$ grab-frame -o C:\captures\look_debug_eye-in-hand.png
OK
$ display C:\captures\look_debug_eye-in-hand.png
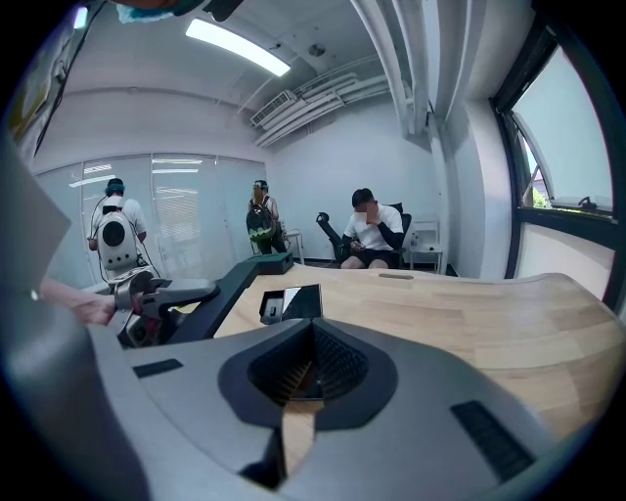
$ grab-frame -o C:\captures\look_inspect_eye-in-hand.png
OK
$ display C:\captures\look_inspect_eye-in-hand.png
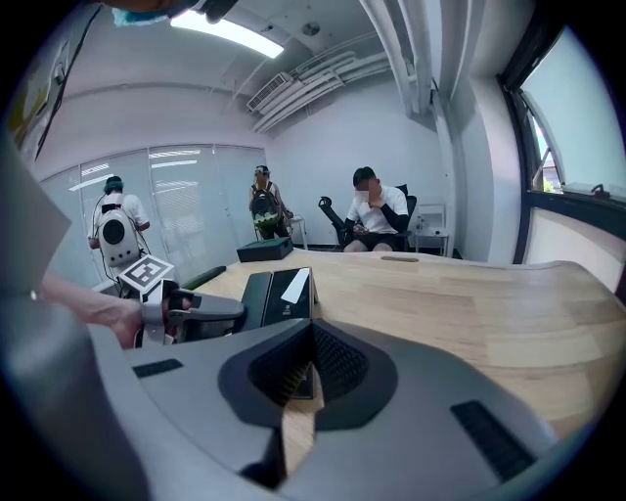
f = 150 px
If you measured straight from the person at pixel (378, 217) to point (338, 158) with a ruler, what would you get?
1.58 m
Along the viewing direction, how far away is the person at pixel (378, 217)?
1.19 m
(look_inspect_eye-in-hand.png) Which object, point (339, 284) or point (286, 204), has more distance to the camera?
Point (286, 204)
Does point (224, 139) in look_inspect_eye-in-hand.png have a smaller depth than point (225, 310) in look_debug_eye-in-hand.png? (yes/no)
No
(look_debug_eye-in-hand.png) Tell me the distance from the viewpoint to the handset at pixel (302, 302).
0.24 m
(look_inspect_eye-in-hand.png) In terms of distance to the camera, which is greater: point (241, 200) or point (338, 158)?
Point (241, 200)
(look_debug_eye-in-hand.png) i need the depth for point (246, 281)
0.21 m
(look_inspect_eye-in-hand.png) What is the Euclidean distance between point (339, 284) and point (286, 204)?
3.07 m
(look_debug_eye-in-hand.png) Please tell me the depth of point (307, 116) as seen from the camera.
2.01 m
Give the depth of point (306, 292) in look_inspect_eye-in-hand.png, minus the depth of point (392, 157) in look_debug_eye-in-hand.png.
-1.60 m
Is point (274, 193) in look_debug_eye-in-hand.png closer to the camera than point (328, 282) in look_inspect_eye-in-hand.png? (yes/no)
No
